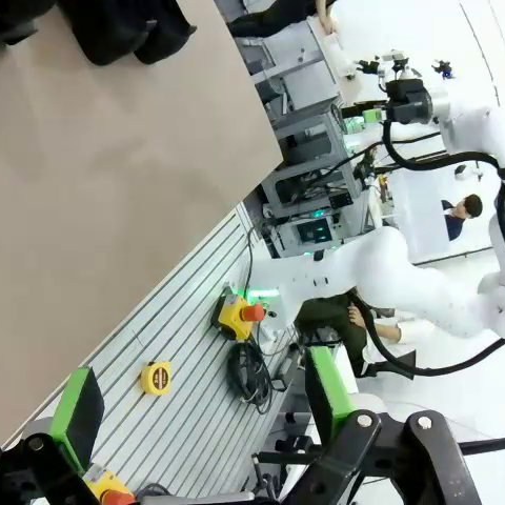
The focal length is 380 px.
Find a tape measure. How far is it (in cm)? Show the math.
Location: (155, 379)
Endpoints: (155, 363), (155, 395)
Span in the image = 395 - 363 = 32 px
Physical span ~ 5.7 cm
Distance from the camera = focal length * physical span / span in the image = 380 * 5.7 / 32 = 67.7 cm
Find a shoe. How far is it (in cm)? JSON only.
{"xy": [170, 32], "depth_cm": 52.5}
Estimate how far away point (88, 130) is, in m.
0.469
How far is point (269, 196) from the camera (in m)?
2.759
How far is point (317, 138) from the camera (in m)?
2.848
